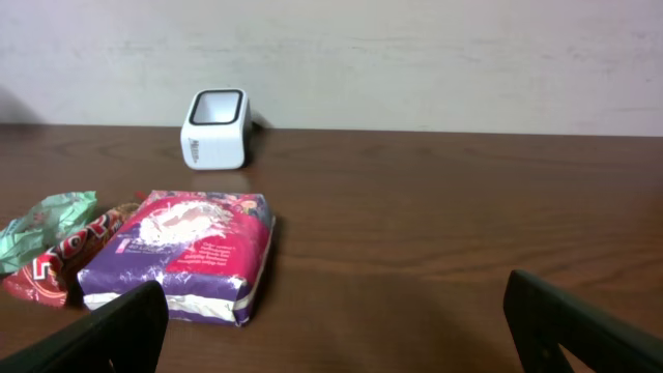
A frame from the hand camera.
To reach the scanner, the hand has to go left.
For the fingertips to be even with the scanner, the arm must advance 386 mm.
